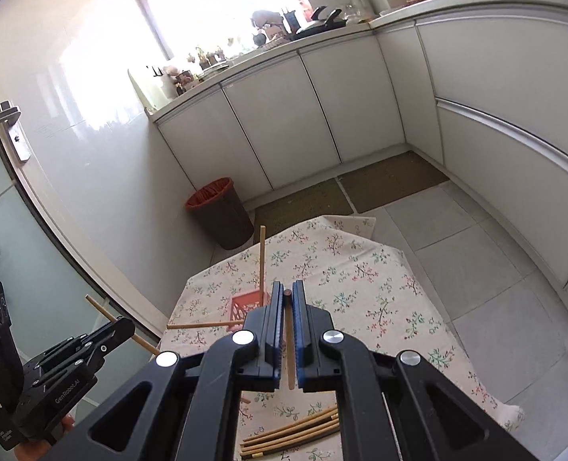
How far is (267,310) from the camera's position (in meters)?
0.10

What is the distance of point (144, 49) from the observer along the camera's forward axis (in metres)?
1.08

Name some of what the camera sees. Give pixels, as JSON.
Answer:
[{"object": "glass door", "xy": [1, 213]}]

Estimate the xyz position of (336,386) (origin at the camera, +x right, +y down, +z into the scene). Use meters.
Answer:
(0.017, 0.050, 0.066)

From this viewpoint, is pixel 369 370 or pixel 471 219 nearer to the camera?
pixel 369 370

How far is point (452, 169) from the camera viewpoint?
0.84 metres

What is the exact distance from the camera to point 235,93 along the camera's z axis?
1.04m

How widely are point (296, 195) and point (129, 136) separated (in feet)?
3.07

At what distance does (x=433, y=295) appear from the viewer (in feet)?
2.05

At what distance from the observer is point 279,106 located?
3.592 ft

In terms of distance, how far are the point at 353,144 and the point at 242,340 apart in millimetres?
1317

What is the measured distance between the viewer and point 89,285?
43.8 centimetres

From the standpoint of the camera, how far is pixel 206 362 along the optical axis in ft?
0.21

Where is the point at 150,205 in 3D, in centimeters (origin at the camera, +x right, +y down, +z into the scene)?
(-55.7, -10.2, 91.4)

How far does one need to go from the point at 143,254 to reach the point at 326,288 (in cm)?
67.0

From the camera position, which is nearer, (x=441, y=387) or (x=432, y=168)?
(x=441, y=387)

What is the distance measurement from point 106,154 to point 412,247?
118.1 cm

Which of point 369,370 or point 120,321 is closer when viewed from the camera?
point 369,370
